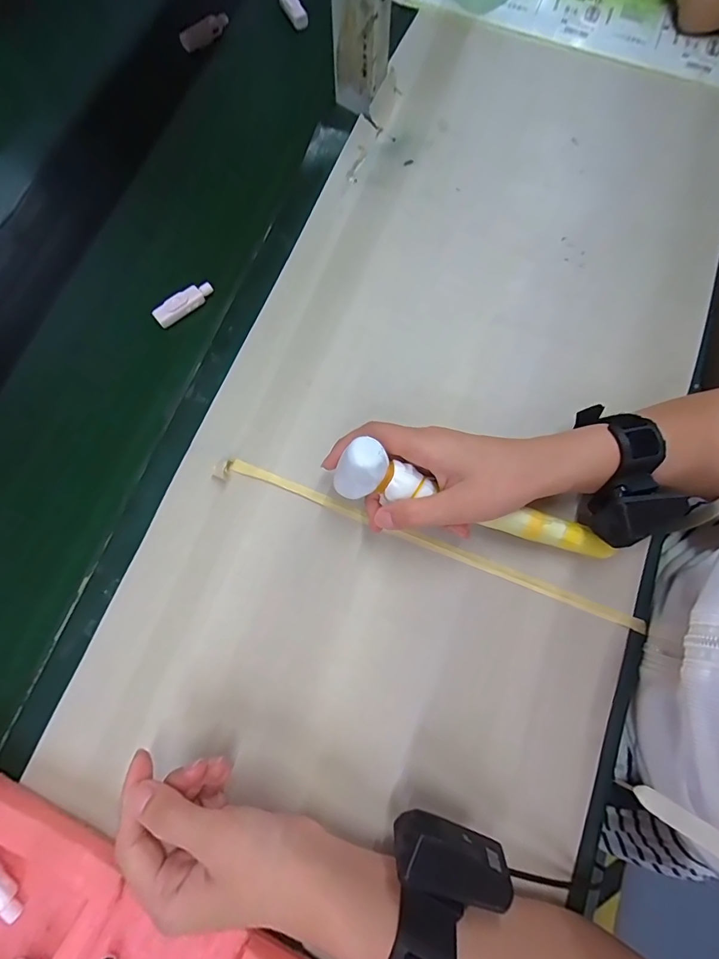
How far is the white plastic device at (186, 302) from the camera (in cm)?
39.8
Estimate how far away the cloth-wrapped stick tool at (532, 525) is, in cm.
31.2
